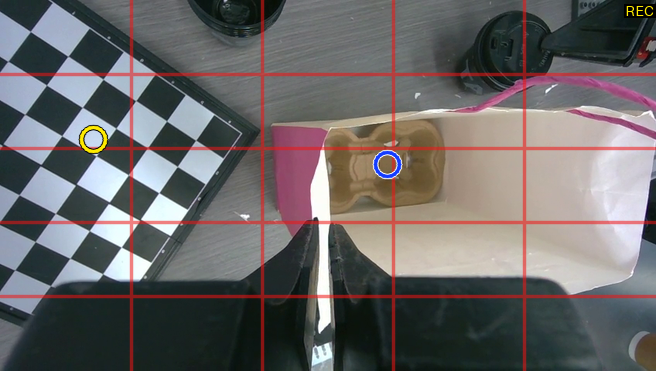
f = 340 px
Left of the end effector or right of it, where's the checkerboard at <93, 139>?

The checkerboard at <93, 139> is positioned to the gripper's left.

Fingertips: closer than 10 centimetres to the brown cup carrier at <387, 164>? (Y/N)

N.

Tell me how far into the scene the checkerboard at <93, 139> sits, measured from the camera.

The camera's distance to the checkerboard at <93, 139> comes out to 34.4 centimetres.

